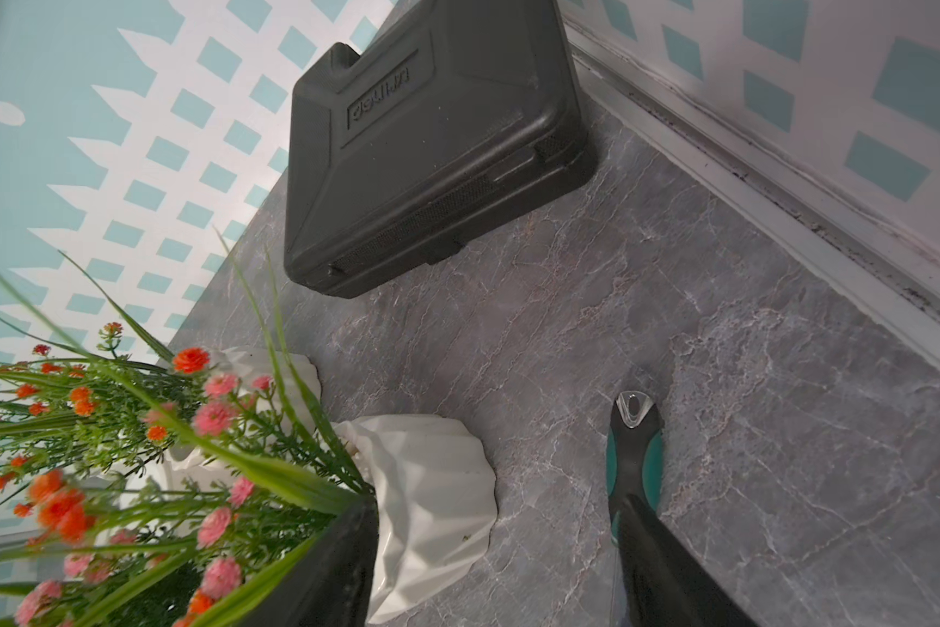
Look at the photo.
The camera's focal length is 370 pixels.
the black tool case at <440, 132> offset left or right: 1.4 in left
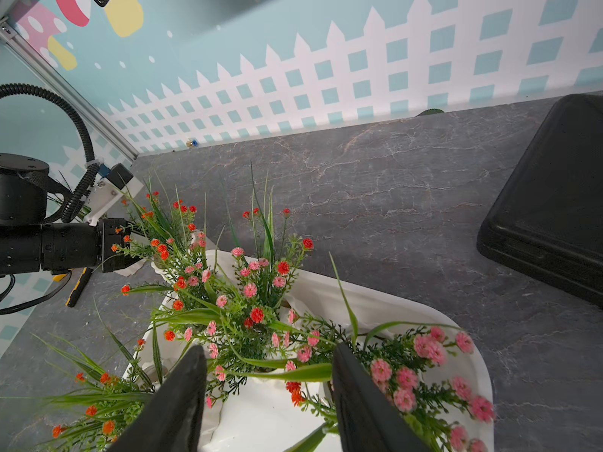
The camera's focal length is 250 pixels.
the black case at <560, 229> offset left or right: 9.7 in right
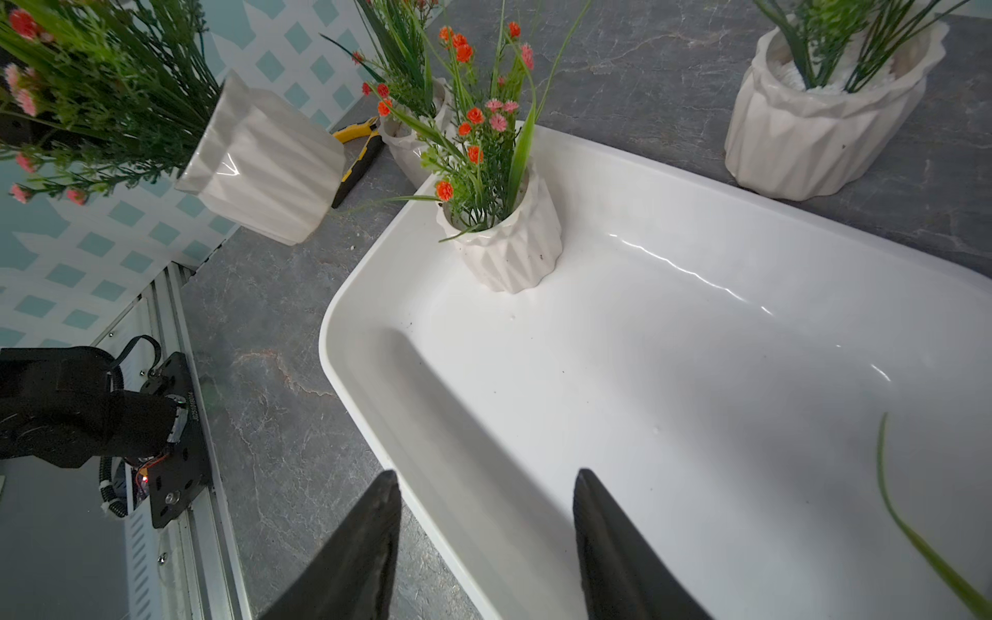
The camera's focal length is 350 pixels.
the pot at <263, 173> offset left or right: 6.1 in left
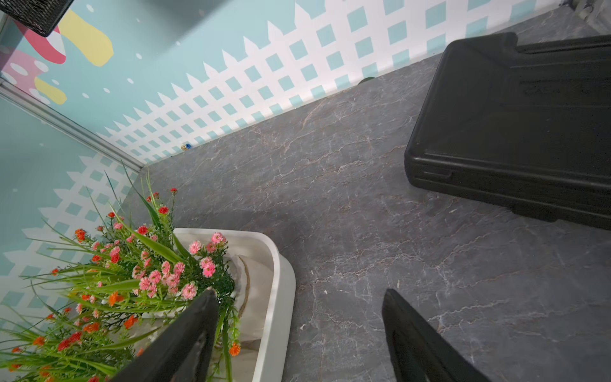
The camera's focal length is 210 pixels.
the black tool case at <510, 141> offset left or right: 7.4 in right
